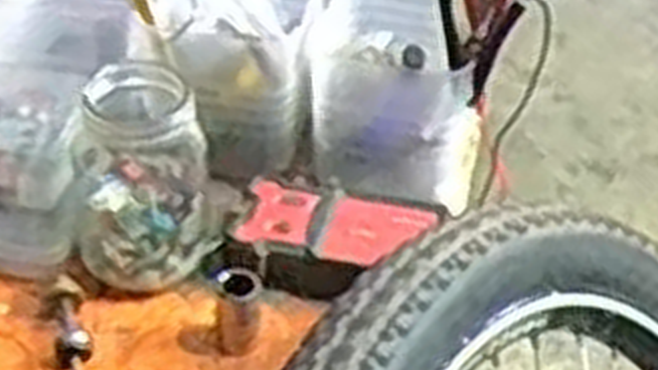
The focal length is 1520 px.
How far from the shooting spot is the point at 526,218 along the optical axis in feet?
2.387

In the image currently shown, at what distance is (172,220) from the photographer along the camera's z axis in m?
0.749

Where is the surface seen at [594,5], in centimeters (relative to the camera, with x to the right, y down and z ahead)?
(32.0, -21.8, 181.0)

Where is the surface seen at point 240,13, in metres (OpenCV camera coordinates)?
(-0.049, -0.097, 0.859)

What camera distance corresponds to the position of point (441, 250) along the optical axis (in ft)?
2.230

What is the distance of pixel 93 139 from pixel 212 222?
80mm

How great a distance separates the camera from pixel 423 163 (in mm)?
794

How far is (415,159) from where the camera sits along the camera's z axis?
0.794m

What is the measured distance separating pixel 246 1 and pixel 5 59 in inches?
5.24

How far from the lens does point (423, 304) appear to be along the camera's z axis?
0.643 m

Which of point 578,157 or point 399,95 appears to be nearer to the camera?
point 399,95

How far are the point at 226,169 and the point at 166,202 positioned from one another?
0.081 meters

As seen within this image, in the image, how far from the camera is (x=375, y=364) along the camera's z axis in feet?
1.999

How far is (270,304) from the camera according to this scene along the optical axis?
740 millimetres

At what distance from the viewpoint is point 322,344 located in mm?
612

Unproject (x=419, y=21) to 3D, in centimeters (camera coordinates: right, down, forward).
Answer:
(5.0, -9.2, 84.5)

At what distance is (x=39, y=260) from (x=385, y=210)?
0.569ft

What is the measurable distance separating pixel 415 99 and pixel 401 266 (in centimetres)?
14.6

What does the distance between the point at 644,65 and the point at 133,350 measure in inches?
43.34

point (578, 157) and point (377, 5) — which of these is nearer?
point (377, 5)
